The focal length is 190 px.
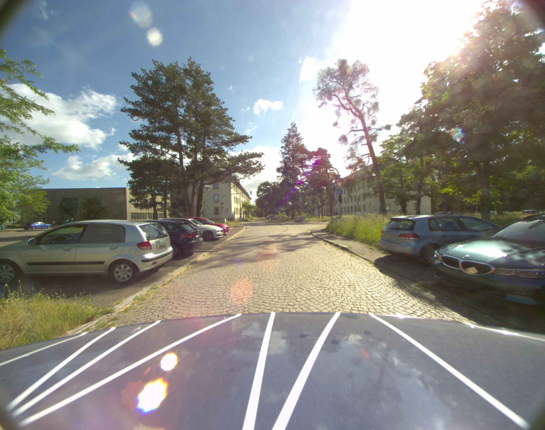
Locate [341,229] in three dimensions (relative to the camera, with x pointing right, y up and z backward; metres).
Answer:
(4.86, -0.86, -13.63)

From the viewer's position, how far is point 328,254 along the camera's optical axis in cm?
790

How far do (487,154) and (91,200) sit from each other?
56.0m

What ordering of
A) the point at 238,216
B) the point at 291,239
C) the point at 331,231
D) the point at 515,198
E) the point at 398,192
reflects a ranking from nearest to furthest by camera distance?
1. the point at 291,239
2. the point at 331,231
3. the point at 398,192
4. the point at 238,216
5. the point at 515,198

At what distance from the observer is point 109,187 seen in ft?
171

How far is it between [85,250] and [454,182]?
89.6ft

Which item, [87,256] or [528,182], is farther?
[528,182]

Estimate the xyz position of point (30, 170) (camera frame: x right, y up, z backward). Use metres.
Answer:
(-9.12, 1.75, -7.17)

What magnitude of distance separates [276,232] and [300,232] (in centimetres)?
228

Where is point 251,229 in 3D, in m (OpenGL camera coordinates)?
(-2.58, -1.50, -22.55)

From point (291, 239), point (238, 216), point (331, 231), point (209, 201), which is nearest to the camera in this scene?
point (291, 239)

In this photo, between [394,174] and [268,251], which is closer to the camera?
[268,251]

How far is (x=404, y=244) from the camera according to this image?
18.6 ft

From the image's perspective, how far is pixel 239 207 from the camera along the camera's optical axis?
6592 centimetres

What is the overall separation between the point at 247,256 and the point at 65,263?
5117 mm

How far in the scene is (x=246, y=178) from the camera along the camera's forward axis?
24.2 m

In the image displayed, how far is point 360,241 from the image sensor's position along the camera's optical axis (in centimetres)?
988

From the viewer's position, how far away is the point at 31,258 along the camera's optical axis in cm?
420

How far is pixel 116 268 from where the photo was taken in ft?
15.0

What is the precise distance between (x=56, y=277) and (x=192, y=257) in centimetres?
411

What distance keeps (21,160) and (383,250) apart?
11628 mm

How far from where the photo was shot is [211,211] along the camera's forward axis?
53.0 meters
